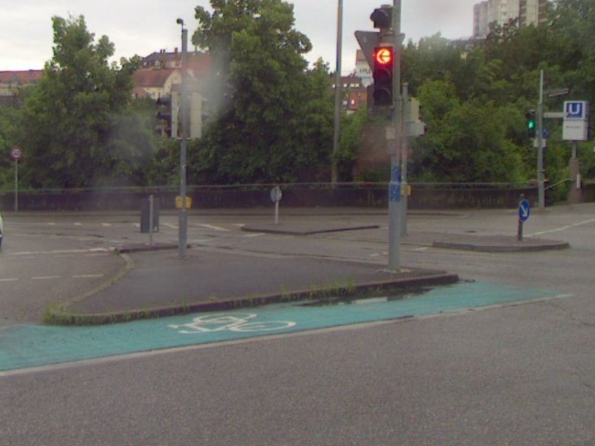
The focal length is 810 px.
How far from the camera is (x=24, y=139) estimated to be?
38.8 m

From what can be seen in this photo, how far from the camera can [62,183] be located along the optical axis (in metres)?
40.3

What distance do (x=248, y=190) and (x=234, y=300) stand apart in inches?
963

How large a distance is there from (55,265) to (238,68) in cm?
1973

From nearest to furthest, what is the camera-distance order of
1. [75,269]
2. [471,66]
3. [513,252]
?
[75,269] → [513,252] → [471,66]

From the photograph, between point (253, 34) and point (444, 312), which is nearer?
point (444, 312)

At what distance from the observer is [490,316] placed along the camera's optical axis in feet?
29.3

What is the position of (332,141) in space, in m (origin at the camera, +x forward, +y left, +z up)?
(32.28, -1.27, 3.08)

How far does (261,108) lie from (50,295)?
24.9m

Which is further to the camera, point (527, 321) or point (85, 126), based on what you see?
point (85, 126)

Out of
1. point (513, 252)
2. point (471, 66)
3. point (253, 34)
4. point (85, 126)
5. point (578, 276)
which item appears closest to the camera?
point (578, 276)

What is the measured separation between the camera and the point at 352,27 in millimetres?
11840

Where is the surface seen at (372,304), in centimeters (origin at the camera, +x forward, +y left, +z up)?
(939, -78, -85)

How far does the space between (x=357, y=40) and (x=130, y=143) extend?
1078 inches

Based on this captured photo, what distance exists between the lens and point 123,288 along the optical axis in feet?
31.7

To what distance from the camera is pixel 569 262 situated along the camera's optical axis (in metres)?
13.3

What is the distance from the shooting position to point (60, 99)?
39.6 meters

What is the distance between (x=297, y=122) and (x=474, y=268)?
21322 millimetres

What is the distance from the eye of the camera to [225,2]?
34080 millimetres

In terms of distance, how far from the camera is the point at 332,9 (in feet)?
106

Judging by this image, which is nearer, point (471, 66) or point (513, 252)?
point (513, 252)

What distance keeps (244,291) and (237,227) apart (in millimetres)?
12229

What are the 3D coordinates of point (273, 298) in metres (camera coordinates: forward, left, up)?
(9.58, 0.31, -0.83)
